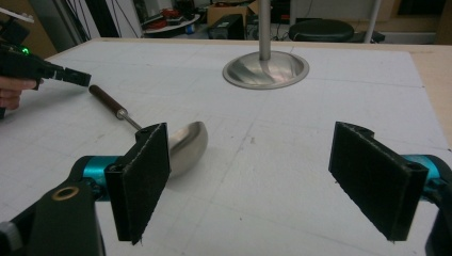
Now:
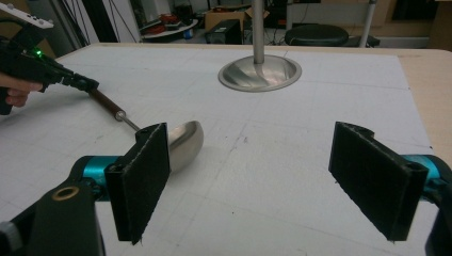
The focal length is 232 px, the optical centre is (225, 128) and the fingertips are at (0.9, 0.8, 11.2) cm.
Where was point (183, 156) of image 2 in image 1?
[187, 159]
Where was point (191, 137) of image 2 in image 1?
[194, 139]
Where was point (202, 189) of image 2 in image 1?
[208, 193]
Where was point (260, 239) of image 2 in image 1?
[270, 248]
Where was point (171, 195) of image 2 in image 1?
[175, 199]
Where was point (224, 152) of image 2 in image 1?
[230, 153]
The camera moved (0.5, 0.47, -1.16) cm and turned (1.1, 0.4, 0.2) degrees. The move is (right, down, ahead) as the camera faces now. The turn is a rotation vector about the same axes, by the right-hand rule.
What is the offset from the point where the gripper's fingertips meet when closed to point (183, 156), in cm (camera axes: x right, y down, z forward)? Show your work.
In image 1: (187, 159)
Lens distortion: small
Corrected for the turn = (187, 159) rotated by (-1.1, -0.4, -0.2) degrees = (185, 164)
Disparity in y = 164 - 156 = 8 px, too small to triangulate
Estimated depth ≈ 22.5 cm
Right of the camera = (x - centre x) * depth / focal length = (183 - 225) * 22.5 / 232 = -4.1 cm
Down from the camera = (y - centre y) * depth / focal length = (156 - 128) * 22.5 / 232 = 2.7 cm
Offset = (right, down, depth) - fingertips = (-4.1, 2.7, 22.5) - (0.9, 0.8, 11.2) = (-5.0, 1.9, 11.3) cm
If I closed now, would that point be between the fingertips? no
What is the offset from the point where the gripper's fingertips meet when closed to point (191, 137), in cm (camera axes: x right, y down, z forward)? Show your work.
In image 1: (194, 139)
Lens distortion: small
Corrected for the turn = (194, 139) rotated by (-1.1, -0.4, -0.2) degrees = (192, 144)
Disparity in y = 144 - 137 = 7 px, too small to triangulate
Estimated depth ≈ 22.8 cm
Right of the camera = (x - centre x) * depth / focal length = (191 - 225) * 22.8 / 232 = -3.3 cm
Down from the camera = (y - centre y) * depth / focal length = (137 - 128) * 22.8 / 232 = 0.9 cm
Offset = (right, down, depth) - fingertips = (-3.3, 0.9, 22.8) - (0.9, 0.8, 11.2) = (-4.2, 0.1, 11.6) cm
If I closed now, would that point be between the fingertips? no
